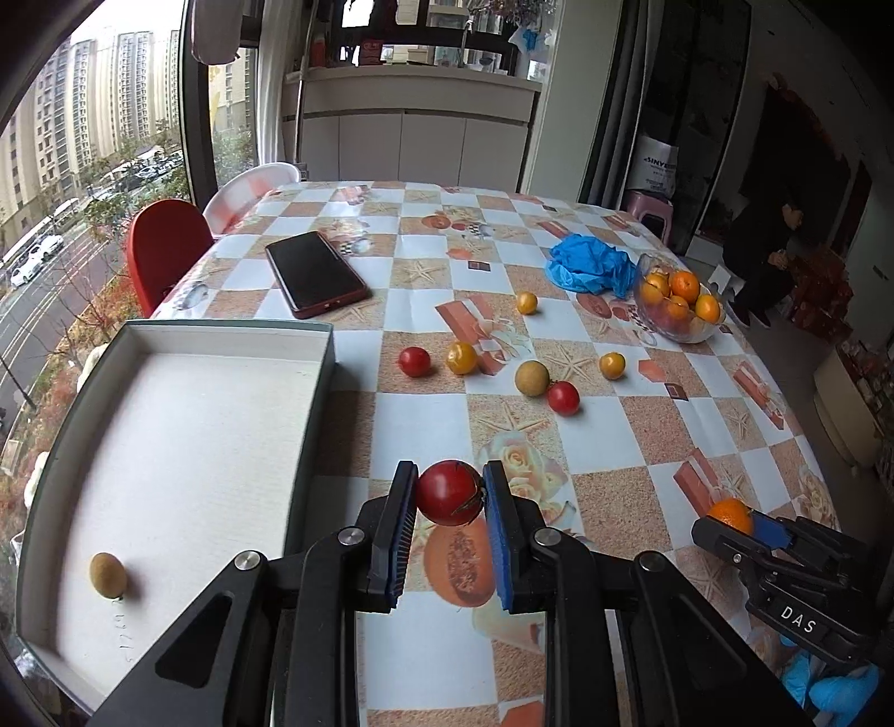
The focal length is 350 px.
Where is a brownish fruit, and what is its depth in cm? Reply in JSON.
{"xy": [532, 377], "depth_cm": 23.3}
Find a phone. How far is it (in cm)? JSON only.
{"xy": [314, 276], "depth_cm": 30.9}
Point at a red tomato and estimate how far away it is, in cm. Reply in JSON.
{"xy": [448, 490], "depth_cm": 10.4}
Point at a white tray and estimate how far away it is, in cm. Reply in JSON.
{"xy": [181, 460], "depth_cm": 16.7}
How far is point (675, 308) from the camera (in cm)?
28.8
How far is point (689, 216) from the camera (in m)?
1.70
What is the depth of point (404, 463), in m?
0.11
